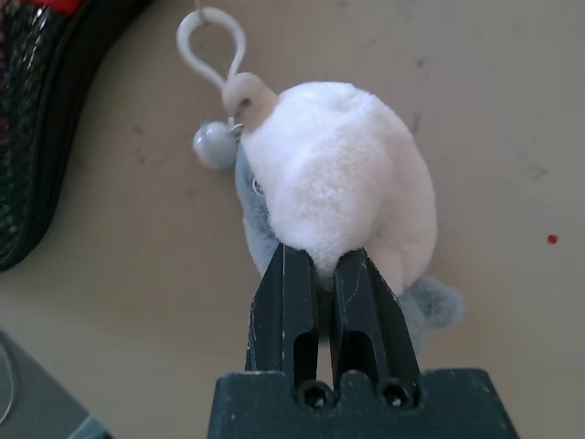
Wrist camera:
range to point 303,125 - 0.112m
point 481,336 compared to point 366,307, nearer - point 366,307
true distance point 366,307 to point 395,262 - 0.038m
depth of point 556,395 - 0.154m
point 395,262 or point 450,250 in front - point 395,262
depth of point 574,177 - 0.146m
